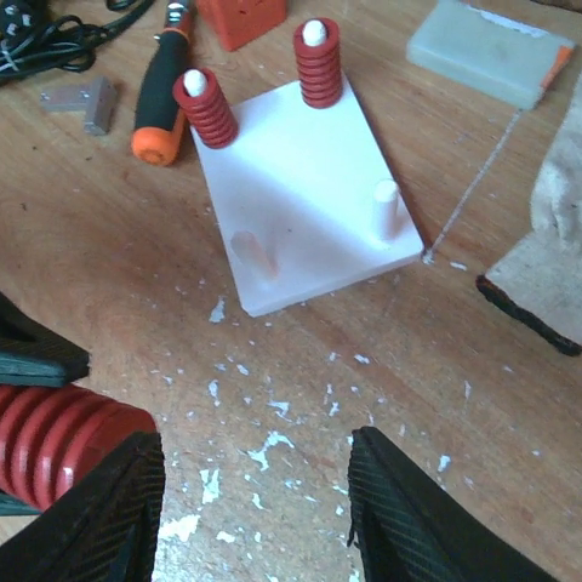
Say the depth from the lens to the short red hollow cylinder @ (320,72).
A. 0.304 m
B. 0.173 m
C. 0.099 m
A. 0.304 m
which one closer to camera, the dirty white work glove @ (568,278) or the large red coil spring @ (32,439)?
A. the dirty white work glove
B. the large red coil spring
B. the large red coil spring
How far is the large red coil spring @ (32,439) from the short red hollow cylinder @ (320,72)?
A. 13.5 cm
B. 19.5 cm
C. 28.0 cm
C. 28.0 cm
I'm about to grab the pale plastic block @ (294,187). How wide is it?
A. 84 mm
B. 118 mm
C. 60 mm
B. 118 mm
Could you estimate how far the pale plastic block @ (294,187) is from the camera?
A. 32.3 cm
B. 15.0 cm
A. 32.3 cm
